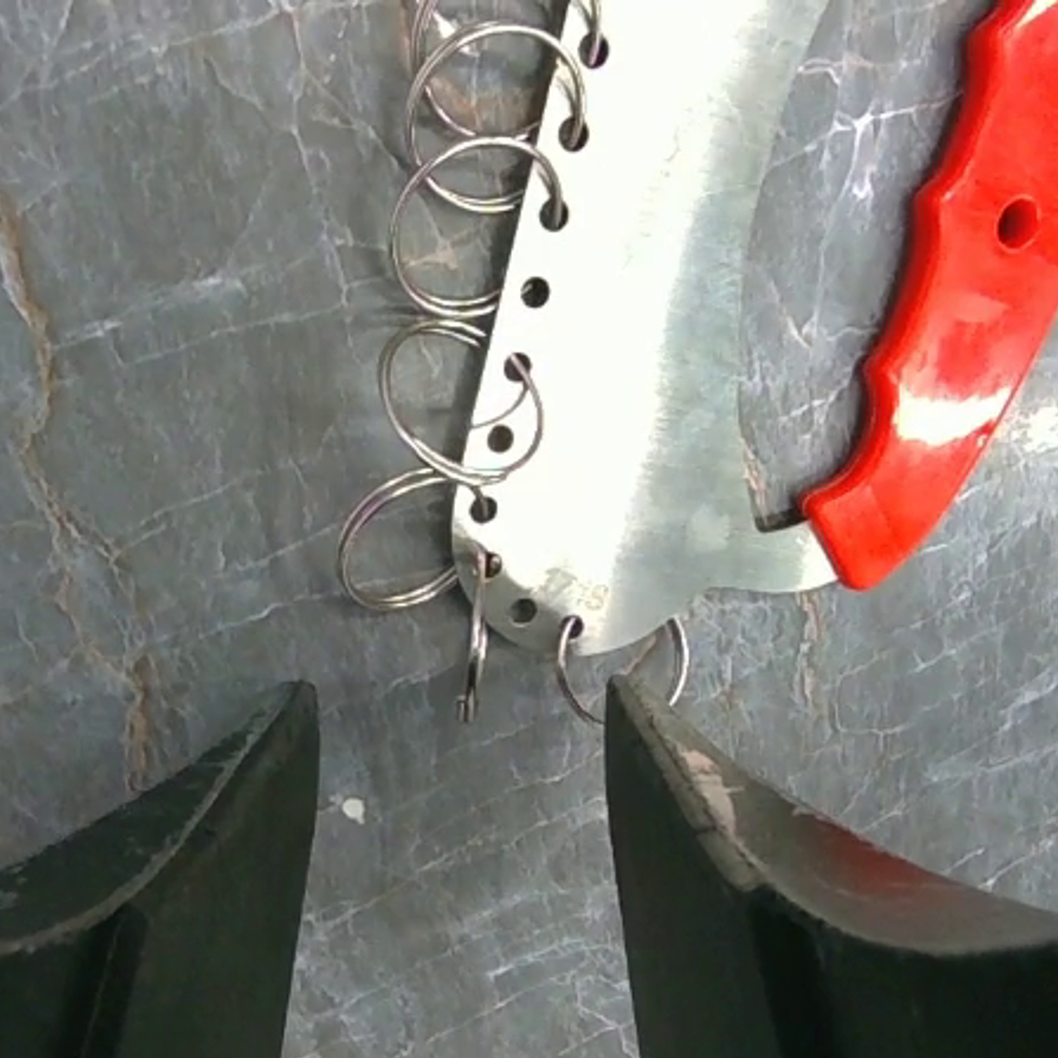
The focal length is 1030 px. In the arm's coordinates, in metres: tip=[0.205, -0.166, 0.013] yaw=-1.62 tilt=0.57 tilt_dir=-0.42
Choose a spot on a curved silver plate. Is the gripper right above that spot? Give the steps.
Curved silver plate: pixel (618, 531)
Spot straight below the gripper: (445, 675)
Offset right in the picture ≈ 0.026 m
Offset up in the picture ≈ 0.021 m
Picture right, in the arm's axes = (cos(yaw), sin(yaw)) = (cos(-1.62), sin(-1.62)) = (-0.049, -0.999)
Picture up, in the arm's axes = (-sin(yaw), cos(yaw)) = (0.999, -0.049)
Move = offset right × picture right + offset up × picture up = 0.026 × (-0.049, -0.999) + 0.021 × (0.999, -0.049) = (0.020, -0.027) m
New position = tip + move = (0.205, -0.166) + (0.020, -0.027) = (0.225, -0.193) m
Length of the move = √(0.020² + (-0.027)²) = 0.034 m
Lined up (within 0.02 m)? 0.034 ≥ 0.02, so no
